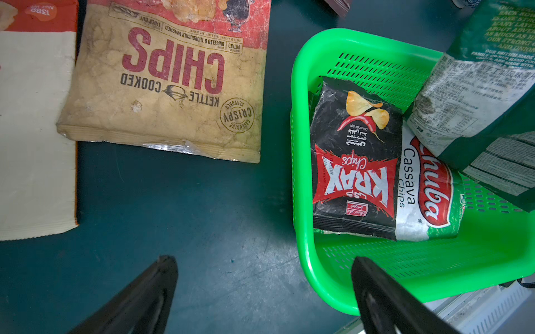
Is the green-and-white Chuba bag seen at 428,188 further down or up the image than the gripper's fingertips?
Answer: The green-and-white Chuba bag seen at 428,188 is further up in the image.
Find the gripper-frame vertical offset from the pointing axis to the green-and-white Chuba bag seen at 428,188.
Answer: You'd move 2.5 in down.
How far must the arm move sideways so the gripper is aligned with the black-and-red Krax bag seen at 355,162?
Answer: It comes to 4.6 in right.
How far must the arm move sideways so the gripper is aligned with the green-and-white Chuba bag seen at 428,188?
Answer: It comes to 9.2 in right.
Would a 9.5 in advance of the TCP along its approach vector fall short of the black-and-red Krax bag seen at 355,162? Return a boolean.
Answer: false
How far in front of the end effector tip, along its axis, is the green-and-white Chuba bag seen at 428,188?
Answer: Approximately 6.3 in.
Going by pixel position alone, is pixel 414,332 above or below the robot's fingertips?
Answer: Pixel 414,332 appears below the robot's fingertips in the image.
